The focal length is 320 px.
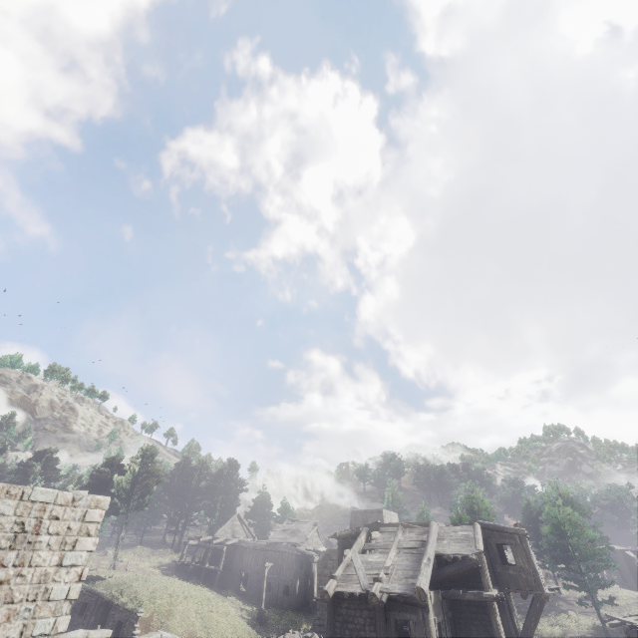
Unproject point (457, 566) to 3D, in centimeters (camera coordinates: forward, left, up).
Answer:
(1645, -712, -1278)

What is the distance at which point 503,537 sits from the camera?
1800cm

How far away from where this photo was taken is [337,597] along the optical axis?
1627 centimetres

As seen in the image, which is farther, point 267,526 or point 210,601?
point 267,526

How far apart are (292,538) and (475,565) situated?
32147mm

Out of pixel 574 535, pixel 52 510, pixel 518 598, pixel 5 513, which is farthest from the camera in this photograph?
pixel 518 598

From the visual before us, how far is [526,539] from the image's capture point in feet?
57.4

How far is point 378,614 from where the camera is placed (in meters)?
15.0

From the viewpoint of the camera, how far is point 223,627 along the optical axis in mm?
24406

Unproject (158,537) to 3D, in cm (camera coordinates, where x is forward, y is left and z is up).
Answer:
(6731, 3397, -4617)

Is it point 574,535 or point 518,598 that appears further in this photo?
point 518,598

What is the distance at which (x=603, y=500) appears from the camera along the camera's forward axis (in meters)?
72.0

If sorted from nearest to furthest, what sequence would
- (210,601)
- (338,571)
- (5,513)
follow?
(5,513), (338,571), (210,601)

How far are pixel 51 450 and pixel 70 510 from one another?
165 feet

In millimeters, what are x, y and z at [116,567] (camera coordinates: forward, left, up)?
(38312, 24364, -29872)

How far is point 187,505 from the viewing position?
57594 mm

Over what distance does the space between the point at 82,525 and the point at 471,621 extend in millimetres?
19310

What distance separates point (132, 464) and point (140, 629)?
25.3m

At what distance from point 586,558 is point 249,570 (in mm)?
36188

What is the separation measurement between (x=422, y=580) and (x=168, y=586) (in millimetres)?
21356

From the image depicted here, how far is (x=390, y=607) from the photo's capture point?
15141 millimetres

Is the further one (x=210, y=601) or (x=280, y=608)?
(x=280, y=608)

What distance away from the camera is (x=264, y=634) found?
29.0 metres
